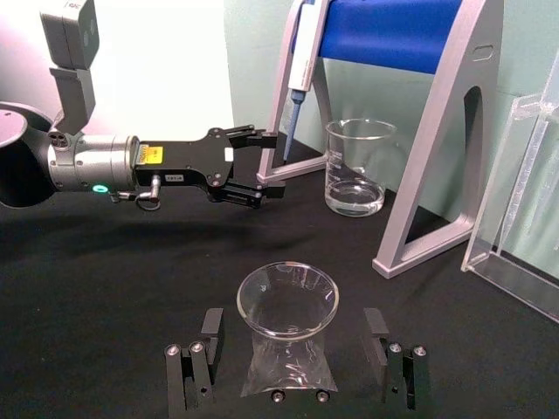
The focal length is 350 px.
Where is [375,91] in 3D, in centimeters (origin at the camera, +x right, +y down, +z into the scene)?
(15.3, -18.5, 53.6)

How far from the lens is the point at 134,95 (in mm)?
942

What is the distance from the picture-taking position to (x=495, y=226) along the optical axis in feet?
1.202

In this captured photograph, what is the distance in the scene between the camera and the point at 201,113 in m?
1.039

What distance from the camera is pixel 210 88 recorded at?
3.322 ft

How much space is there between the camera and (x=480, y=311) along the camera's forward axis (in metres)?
0.327

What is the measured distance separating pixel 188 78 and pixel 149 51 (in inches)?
4.69

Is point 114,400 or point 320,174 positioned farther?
point 320,174

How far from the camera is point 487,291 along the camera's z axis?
1.146 ft

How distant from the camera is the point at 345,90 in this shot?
59.4cm

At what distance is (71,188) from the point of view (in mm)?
332

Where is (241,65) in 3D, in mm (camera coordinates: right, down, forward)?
(-96, -386, 918)

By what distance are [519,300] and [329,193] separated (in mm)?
253

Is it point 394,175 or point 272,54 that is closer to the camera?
point 394,175

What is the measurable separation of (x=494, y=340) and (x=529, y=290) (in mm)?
86

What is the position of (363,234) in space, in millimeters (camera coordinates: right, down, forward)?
(112, 32, 445)

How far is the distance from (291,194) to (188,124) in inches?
24.35

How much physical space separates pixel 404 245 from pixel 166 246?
290mm

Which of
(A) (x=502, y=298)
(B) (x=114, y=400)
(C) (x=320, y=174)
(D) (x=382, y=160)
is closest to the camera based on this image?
(B) (x=114, y=400)

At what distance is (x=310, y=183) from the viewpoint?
57.9 cm

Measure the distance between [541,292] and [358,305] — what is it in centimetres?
18.5

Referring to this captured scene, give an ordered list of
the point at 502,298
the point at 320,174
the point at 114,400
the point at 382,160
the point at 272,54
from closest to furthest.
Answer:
the point at 114,400 < the point at 502,298 < the point at 382,160 < the point at 320,174 < the point at 272,54

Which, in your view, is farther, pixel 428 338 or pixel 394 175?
pixel 394 175
